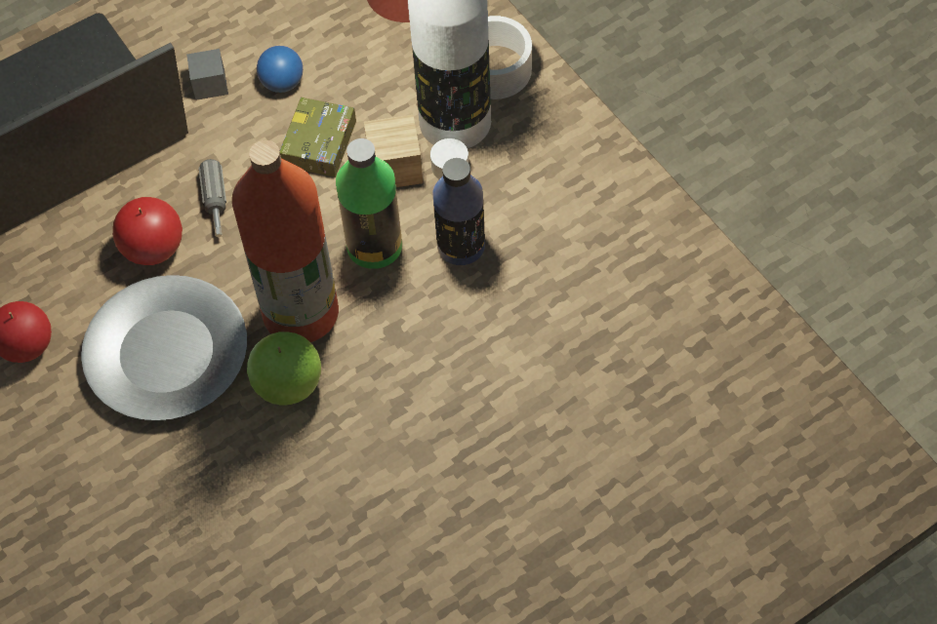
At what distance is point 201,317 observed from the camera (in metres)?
1.949

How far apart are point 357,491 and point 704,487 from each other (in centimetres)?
37.2

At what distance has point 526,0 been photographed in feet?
10.281

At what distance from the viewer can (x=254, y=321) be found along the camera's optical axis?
1.951 meters

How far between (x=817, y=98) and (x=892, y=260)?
348 mm

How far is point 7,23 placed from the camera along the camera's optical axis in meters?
3.143

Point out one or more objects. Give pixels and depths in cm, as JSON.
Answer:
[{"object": "box", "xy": [318, 136], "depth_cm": 204.4}, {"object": "ball", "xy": [279, 68], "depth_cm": 206.9}]

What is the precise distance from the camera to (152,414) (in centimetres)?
187.8

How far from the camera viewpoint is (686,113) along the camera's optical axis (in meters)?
2.994

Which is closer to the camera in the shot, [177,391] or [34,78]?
[177,391]

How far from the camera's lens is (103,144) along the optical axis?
1978 mm

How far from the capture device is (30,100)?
6.905 ft

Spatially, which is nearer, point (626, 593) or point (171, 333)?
point (626, 593)

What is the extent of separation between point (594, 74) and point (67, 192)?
1.266 metres

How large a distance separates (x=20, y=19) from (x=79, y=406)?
4.776ft

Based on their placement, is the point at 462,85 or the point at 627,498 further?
the point at 462,85

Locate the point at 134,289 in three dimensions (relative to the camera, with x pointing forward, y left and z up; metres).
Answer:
(1.960, 0.383, 0.026)

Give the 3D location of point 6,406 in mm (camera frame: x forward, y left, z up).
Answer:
(1905, 515, -105)
